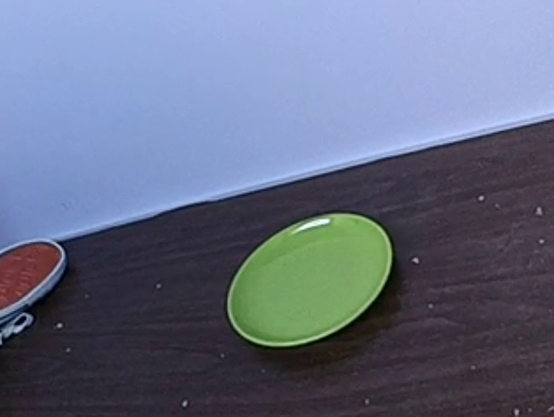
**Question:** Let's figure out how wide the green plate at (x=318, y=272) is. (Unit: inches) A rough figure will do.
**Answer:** 6in

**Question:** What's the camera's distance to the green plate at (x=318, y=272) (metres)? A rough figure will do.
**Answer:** 0.52m

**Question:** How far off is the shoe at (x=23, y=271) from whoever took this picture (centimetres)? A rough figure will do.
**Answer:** 74cm

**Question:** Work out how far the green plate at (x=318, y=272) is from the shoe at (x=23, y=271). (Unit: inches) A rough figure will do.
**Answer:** 16in

